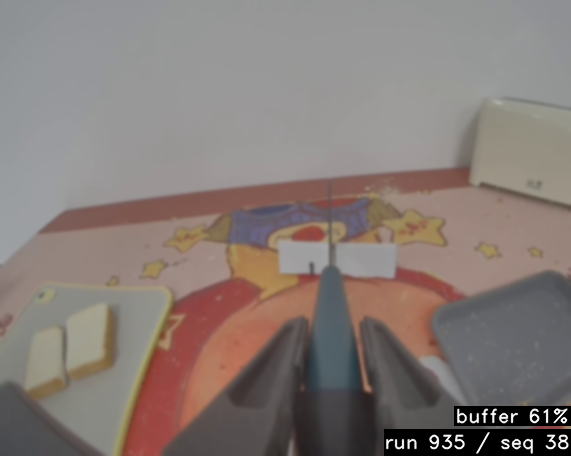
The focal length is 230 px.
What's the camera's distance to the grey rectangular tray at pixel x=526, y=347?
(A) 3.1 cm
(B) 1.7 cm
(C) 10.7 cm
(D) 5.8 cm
(C)
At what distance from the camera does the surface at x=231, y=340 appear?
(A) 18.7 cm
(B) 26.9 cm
(A)
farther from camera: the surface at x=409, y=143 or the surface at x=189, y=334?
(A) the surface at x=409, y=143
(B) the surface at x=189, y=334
(A)
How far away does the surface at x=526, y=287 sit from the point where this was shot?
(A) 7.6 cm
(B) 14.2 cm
(B)
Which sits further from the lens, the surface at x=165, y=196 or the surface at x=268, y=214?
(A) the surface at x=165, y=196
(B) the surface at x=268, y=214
(A)
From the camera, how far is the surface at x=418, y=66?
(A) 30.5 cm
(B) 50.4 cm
(A)
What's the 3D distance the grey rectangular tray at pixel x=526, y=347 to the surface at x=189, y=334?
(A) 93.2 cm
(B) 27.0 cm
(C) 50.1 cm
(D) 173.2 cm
(B)
